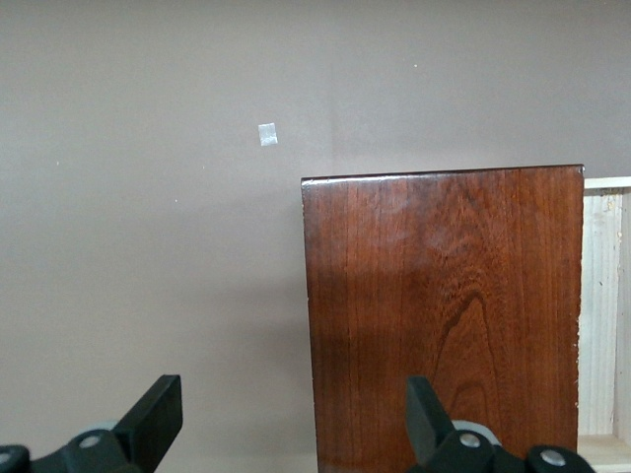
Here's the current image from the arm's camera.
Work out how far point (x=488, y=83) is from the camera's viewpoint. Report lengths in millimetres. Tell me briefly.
Point (x=488, y=83) has a depth from the camera of 531 mm.

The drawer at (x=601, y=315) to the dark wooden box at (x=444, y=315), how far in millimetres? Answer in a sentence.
Taking depth into account, the drawer at (x=601, y=315) and the dark wooden box at (x=444, y=315) are 234 mm apart.

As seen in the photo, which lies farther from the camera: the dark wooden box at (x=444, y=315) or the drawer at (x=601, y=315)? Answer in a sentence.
Of the dark wooden box at (x=444, y=315) and the drawer at (x=601, y=315), the more remote from the camera is the drawer.

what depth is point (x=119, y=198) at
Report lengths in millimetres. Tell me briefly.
Looking through the camera, point (x=119, y=198) is about 562 mm away.

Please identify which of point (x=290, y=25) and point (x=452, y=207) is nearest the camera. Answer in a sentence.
Of point (x=290, y=25) and point (x=452, y=207), the shallower in depth is point (x=452, y=207).

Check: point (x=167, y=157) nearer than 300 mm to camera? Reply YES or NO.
NO

